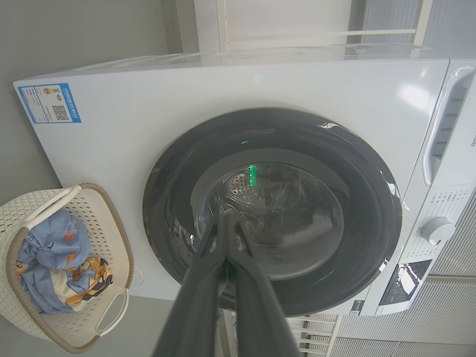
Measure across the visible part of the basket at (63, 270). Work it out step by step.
Physical size ~ 29.8 cm
Opposite edges: (12, 200), (108, 331)
Apparent size = sqrt((108 - 12)**2 + (331 - 200)**2) = 162 px
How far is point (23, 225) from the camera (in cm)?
32.8
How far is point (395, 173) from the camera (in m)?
0.386
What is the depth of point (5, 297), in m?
0.339
